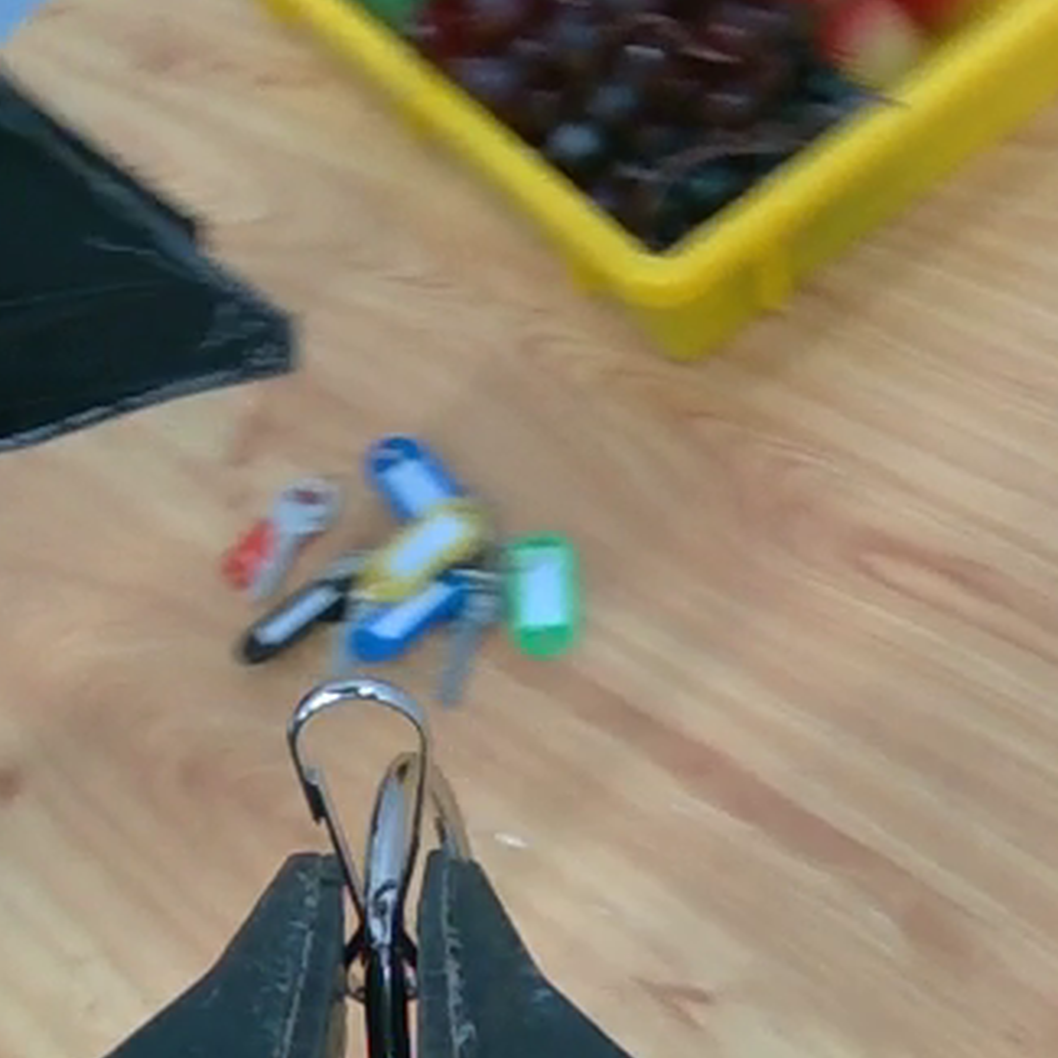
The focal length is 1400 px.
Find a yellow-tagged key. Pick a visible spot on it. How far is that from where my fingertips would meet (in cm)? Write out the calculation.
Where the fingertips would meet: at (320, 887), depth: about 14.9 cm
Yellow-tagged key: at (444, 538), depth: about 49.5 cm
Ahead = object depth - fingertip depth = 49.5 - 14.9 = 34.6 cm
Right of the fingertips: about 3.0 cm
Down from the fingertips: about -8.1 cm
Straight-line distance = sqrt(ahead^2 + right^2 + down^2) = sqrt(34.6^2 + 3.0^2 + (-8.1)^2) = 35.7 cm
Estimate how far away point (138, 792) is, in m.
0.504
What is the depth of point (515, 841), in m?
0.451
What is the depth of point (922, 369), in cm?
47.9
